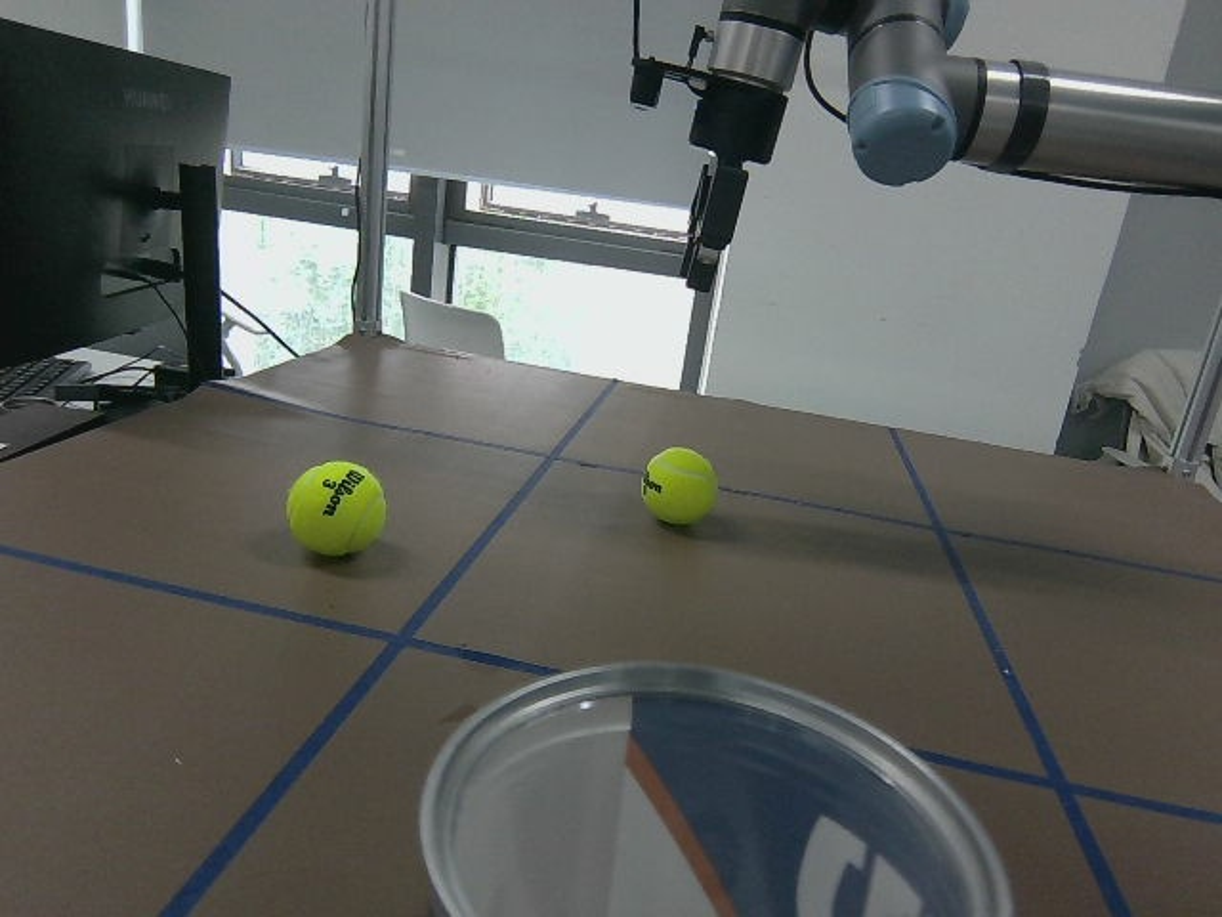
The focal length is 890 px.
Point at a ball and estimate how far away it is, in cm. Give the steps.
Location: (337, 501)
Opposite edges: (289, 520), (384, 496)
Apparent size = sqrt((384 - 289)^2 + (520 - 496)^2) = 98 px
True size ≈ 6.7 cm
Distance = focal length * true size / apparent size = 890 * 6.7 / 98 = 60.8 cm
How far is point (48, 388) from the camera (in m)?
1.08
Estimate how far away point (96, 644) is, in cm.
50.5
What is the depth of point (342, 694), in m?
0.49
